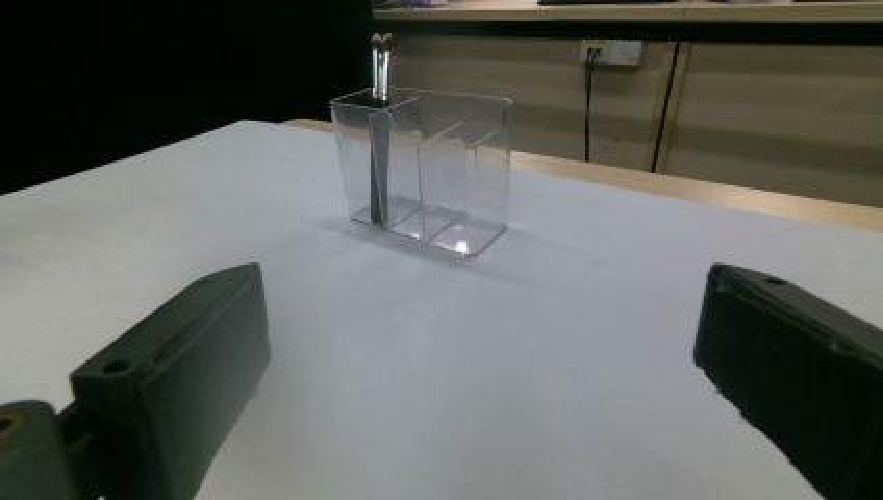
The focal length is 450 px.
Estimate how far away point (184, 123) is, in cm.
91.4
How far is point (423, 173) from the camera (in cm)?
31.4
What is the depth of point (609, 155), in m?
1.48
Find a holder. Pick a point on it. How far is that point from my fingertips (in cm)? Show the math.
Where the fingertips would meet: at (476, 275), depth ≈ 11.2 cm
Holder: at (423, 146), depth ≈ 30.3 cm
Ahead = object depth - fingertip depth = 30.3 - 11.2 = 19.1 cm
Right of the fingertips ≈ -2.0 cm
Down from the fingertips ≈ -7.5 cm
Total distance = √(ahead² + right² + down²) = √(19.1² + (-2.0)² + (-7.5)²) = 20.6 cm
